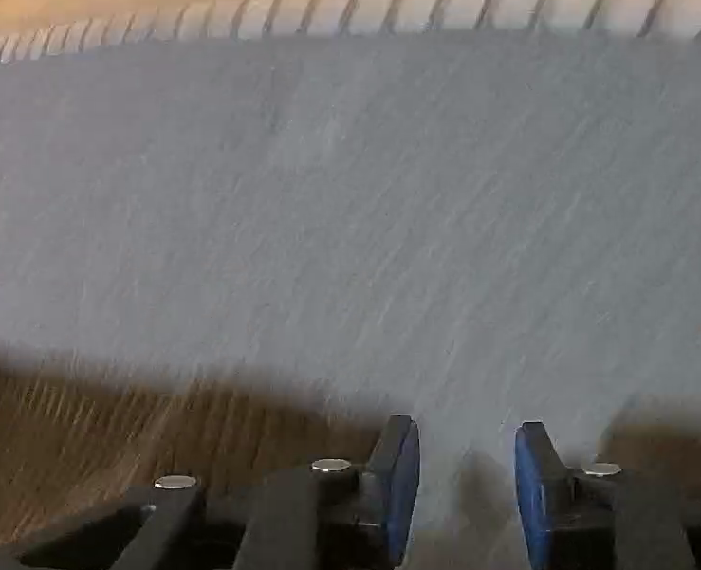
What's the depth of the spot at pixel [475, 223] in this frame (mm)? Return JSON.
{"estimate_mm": 268}
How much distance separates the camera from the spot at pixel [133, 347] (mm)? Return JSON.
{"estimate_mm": 286}
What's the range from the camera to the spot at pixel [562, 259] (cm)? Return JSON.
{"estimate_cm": 24.1}
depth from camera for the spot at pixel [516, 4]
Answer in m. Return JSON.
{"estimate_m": 0.374}
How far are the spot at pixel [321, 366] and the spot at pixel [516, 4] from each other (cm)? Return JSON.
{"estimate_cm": 24.9}
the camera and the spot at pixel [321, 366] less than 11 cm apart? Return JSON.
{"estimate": false}
